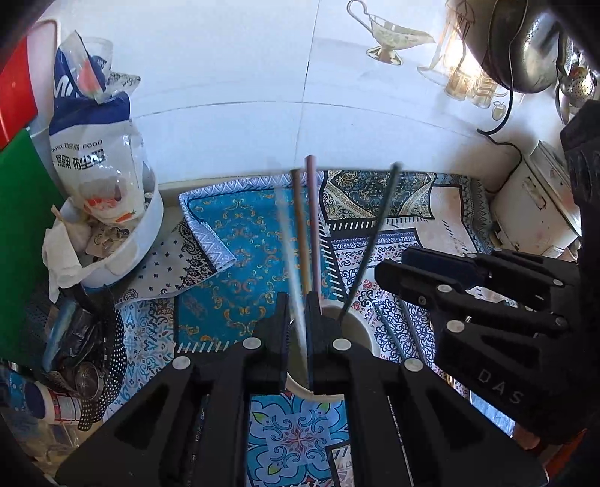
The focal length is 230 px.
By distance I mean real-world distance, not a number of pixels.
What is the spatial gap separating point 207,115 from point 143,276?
228 millimetres

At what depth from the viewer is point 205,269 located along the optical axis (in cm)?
30.0

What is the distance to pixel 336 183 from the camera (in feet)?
1.235

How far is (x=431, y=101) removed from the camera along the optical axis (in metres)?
0.270

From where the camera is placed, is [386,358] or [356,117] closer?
[386,358]

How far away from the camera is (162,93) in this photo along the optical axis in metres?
0.208

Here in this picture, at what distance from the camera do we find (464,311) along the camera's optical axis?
7.5 centimetres

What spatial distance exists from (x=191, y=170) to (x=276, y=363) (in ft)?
1.095

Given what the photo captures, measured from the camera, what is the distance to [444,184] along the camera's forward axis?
0.421 m

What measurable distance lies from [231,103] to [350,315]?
28.4cm

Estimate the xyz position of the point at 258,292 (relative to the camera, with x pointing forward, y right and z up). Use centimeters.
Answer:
(29.4, -5.5, -6.7)

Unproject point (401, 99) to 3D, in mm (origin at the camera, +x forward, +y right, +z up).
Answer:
(269, 148, 210)

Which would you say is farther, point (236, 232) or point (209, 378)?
point (236, 232)

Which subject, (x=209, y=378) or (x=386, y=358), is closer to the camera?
(x=209, y=378)

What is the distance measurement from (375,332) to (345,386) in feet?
0.791

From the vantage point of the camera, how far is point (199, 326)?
256 millimetres

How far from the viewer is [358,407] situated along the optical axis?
0.050m
